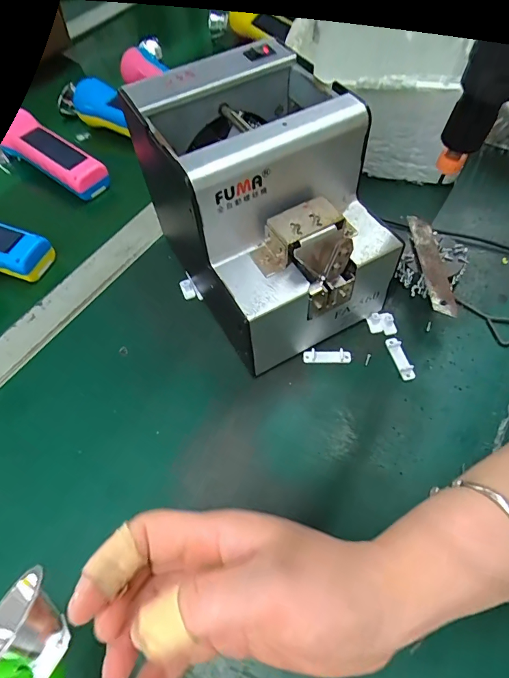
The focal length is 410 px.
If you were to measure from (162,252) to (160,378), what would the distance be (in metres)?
0.132

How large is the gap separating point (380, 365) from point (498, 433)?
9.1 cm

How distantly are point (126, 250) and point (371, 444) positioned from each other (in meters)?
0.281

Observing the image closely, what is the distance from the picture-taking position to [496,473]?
8.37 inches

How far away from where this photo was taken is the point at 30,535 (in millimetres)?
265

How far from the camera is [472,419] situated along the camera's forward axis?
0.291 m

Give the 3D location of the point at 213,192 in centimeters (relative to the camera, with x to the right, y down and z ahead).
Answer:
(-2.4, -8.4, 23.2)

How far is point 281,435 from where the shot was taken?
29.1 cm

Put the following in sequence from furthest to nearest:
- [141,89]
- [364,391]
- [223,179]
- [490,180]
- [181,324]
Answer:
[490,180] > [181,324] > [364,391] > [141,89] > [223,179]

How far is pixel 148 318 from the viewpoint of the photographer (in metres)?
0.353

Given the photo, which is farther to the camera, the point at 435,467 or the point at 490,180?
the point at 490,180

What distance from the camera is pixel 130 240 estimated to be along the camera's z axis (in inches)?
15.66

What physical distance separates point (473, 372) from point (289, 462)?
15.6 cm

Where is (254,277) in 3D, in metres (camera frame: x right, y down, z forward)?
(0.000, -0.041, 0.267)

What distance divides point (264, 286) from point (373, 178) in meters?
0.240

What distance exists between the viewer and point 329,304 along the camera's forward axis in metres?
0.285

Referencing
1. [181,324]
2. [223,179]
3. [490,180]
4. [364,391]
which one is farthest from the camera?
[490,180]

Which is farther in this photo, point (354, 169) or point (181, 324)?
point (181, 324)

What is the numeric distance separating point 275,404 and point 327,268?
0.107 metres

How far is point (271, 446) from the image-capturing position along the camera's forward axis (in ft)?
0.944

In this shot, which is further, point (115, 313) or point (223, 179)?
point (115, 313)

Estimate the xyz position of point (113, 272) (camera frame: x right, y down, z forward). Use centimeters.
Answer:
(-13.2, -6.2, 38.1)

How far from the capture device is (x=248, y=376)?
315 mm
